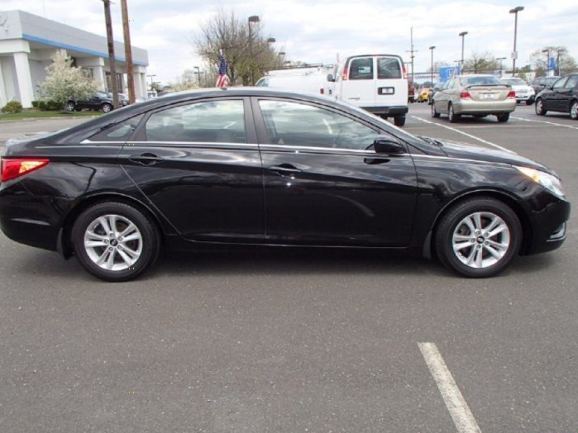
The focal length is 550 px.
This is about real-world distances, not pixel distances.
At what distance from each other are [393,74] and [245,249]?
1426 centimetres

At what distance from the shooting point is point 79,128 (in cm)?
476

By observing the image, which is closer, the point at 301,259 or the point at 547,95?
the point at 301,259

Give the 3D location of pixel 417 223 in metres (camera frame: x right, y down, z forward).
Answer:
(1.07, 0.06, 4.59)

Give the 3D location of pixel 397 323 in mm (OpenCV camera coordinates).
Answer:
(748, 739, 3796)

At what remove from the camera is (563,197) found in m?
4.71

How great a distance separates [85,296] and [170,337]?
113 cm

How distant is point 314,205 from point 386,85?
45.6 feet

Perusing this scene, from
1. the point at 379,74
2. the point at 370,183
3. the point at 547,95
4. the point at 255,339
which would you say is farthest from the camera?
the point at 547,95

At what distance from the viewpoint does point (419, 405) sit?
284 centimetres

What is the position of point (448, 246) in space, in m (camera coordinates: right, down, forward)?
(1.33, 0.25, 4.59)

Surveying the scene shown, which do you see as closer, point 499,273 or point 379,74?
point 499,273

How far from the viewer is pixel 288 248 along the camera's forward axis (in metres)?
4.68

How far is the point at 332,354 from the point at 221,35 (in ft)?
129

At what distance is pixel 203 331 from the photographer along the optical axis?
371cm

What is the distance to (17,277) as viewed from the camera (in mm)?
4817

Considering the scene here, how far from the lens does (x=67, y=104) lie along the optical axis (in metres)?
41.0

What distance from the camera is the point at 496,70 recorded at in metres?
78.2

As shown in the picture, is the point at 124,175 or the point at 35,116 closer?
the point at 124,175

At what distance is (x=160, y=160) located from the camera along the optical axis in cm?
457

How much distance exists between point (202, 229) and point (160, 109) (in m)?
1.09

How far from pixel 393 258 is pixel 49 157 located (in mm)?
3149

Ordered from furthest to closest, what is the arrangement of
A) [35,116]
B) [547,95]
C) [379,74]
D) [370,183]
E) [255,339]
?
[35,116]
[547,95]
[379,74]
[370,183]
[255,339]
